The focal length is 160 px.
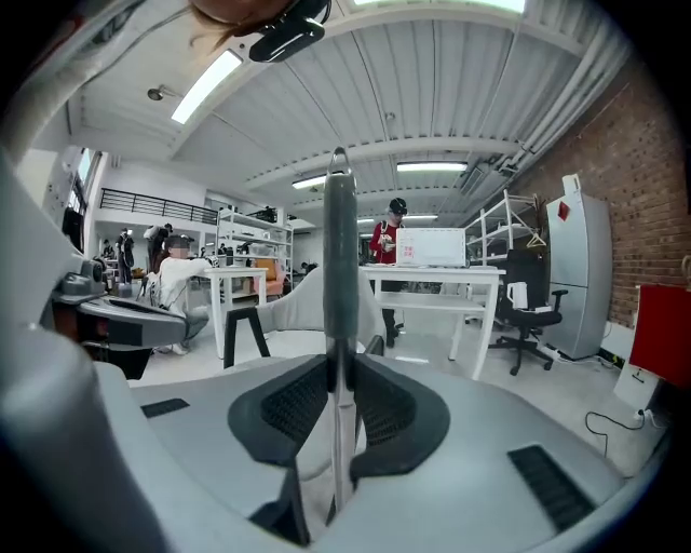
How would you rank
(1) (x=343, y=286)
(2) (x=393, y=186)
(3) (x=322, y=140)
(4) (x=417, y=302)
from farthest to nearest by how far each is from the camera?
(2) (x=393, y=186) > (3) (x=322, y=140) > (4) (x=417, y=302) > (1) (x=343, y=286)

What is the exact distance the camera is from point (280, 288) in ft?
10.46

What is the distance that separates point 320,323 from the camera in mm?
626

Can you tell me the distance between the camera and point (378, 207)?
5.08 metres

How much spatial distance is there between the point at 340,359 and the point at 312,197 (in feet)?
16.96

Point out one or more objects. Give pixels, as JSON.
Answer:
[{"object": "office chair", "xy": [532, 296]}]

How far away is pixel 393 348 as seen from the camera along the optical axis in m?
1.53

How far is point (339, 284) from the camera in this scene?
97 millimetres

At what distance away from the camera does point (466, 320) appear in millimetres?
2147

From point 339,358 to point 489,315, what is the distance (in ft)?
3.27

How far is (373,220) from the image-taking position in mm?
5319

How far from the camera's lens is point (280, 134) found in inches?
81.58

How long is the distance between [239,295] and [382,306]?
10.660ft

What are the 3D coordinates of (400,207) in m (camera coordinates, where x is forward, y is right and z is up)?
(1.498, 0.559, 0.631)

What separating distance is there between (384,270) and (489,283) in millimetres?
557

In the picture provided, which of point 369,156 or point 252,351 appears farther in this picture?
point 369,156

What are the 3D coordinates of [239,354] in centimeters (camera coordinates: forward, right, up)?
(122.9, -94.8, -75.8)

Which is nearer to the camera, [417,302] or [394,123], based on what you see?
[417,302]
